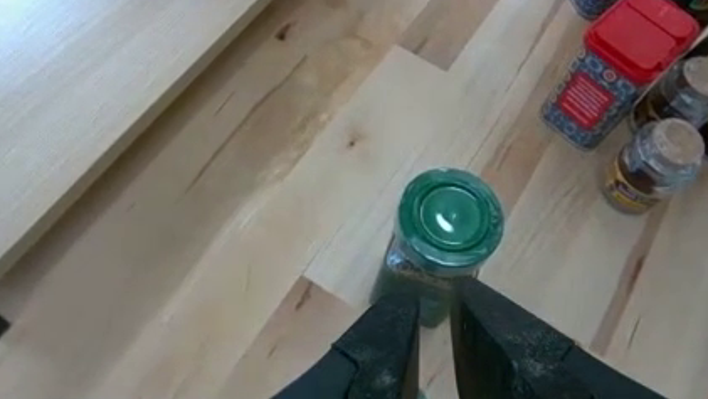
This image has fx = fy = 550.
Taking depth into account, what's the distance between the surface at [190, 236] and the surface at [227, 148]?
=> 2.5 in
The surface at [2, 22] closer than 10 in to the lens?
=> No
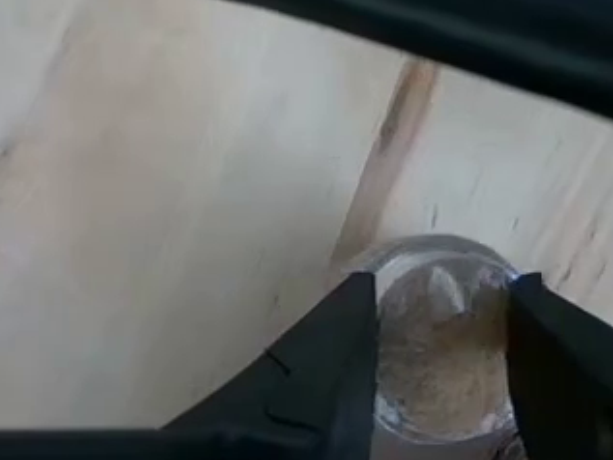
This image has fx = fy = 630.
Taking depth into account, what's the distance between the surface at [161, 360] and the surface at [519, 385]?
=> 4.2 in
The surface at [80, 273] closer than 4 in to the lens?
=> No
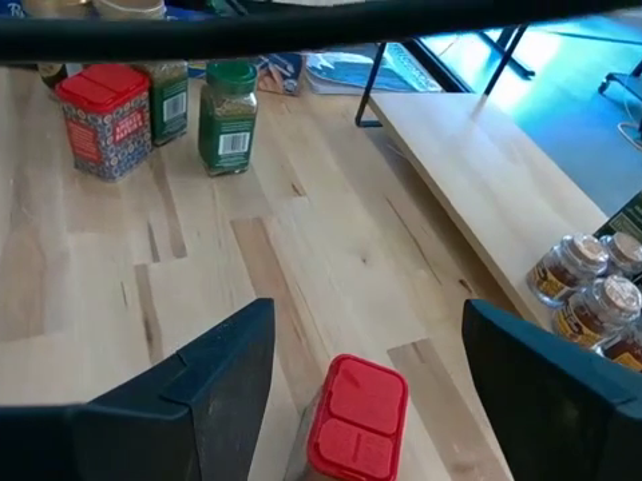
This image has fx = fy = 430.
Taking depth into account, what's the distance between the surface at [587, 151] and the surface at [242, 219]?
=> 107.7 in
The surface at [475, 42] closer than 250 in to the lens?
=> Yes
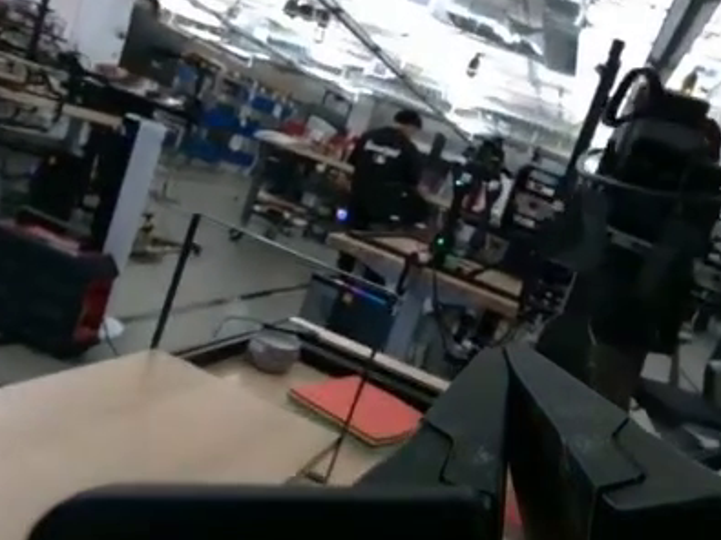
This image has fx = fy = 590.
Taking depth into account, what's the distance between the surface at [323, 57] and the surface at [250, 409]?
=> 189.9 in
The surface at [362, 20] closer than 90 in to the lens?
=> No
